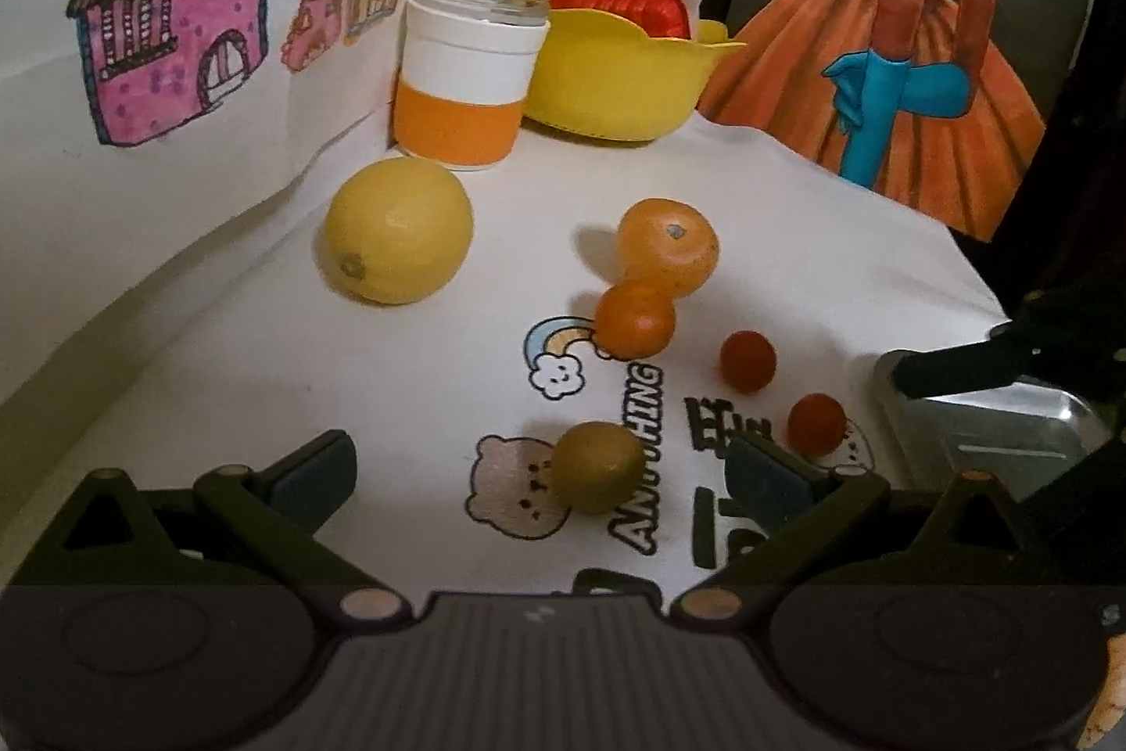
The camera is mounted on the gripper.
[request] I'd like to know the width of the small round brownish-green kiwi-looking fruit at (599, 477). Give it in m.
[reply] 0.028 metres.
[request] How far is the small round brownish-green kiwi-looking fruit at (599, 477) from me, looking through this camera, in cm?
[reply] 15.6 centimetres.
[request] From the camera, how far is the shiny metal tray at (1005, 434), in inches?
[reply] 9.1 inches.
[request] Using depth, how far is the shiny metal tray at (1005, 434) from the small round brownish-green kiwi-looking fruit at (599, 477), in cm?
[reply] 24.7 centimetres.
